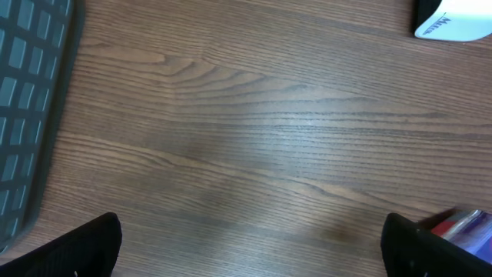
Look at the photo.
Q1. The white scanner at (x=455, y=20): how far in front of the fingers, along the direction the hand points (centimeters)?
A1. Approximately 24.3 cm.

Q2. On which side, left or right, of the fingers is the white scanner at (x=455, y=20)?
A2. Right.

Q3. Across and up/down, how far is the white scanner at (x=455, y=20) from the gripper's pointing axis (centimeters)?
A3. 23.8 cm right / 7.0 cm up.

